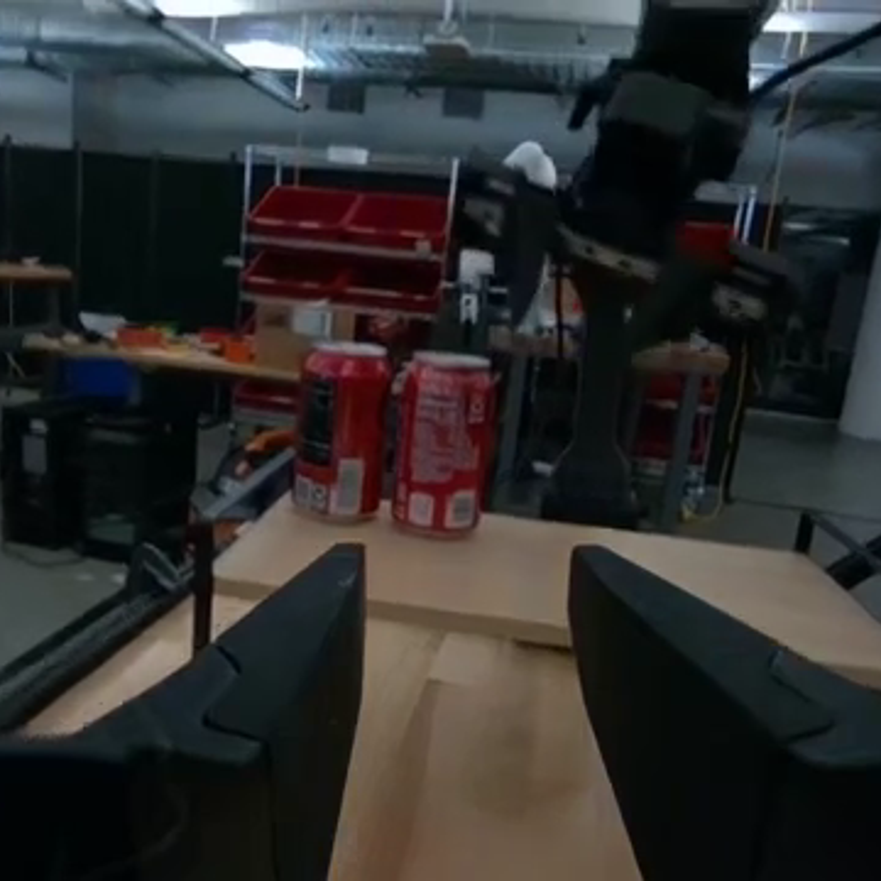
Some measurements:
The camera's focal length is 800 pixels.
How far left/right must the TCP travel to sit in line with the red can @ (343, 378)?
=> left by 52 millimeters
How far must the end effector move forward until its tips are level with the red can @ (343, 378)?
=> 433 millimeters
